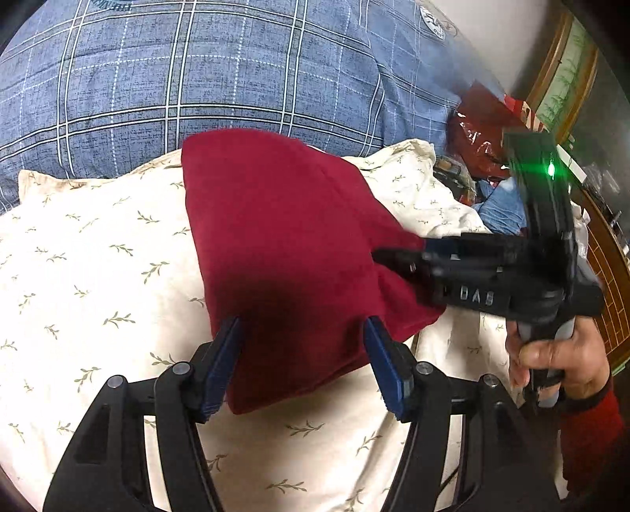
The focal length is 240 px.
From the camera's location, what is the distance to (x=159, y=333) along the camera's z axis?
142 millimetres

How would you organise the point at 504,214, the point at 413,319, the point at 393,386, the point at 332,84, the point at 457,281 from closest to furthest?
the point at 393,386 → the point at 457,281 → the point at 413,319 → the point at 332,84 → the point at 504,214

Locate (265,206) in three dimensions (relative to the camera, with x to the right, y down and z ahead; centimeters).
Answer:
(-2.6, -3.5, 16.4)

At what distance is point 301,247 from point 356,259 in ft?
0.120

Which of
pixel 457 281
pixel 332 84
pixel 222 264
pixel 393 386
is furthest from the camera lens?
pixel 332 84

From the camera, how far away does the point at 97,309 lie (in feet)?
0.427

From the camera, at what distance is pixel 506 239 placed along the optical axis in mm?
142

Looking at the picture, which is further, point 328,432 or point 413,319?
point 413,319

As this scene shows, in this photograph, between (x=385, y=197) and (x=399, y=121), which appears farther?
(x=399, y=121)

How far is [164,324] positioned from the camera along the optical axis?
0.148 metres

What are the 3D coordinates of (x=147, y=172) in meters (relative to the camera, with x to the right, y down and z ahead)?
(-0.183, -0.100, 0.229)

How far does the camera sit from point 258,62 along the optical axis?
23.5 centimetres

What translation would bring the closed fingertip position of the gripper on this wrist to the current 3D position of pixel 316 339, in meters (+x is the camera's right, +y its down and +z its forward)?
(0.007, 0.009, -0.005)

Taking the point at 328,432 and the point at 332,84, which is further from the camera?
the point at 332,84

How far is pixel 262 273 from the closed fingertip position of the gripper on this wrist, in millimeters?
35

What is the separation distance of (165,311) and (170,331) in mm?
16

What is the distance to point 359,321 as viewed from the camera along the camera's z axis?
13.4cm

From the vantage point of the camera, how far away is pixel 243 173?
7.24 inches

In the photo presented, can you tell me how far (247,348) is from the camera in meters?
0.117

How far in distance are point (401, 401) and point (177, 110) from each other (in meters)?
0.326

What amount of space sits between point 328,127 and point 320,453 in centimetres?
39.1

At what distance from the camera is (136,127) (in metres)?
0.205

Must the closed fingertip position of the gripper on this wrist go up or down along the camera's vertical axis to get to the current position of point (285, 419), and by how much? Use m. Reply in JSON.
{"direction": "down", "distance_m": 0.068}

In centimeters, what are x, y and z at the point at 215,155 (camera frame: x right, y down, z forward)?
(-8.2, -9.5, 20.0)

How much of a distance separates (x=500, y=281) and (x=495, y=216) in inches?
19.44

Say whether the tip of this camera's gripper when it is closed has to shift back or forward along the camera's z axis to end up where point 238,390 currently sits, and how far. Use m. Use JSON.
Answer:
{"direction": "back", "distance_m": 0.021}

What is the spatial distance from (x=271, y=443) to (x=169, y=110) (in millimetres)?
334
